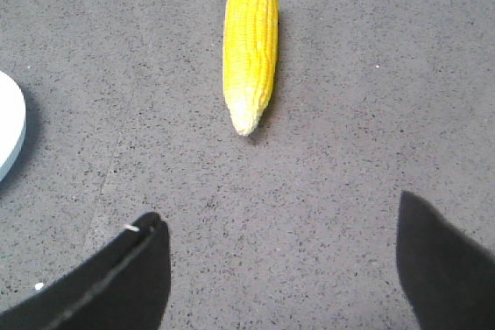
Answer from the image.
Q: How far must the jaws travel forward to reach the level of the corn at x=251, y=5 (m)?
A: 0.316 m
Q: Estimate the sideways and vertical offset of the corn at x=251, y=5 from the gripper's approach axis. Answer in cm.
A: 2.9 cm to the left and 3.1 cm up
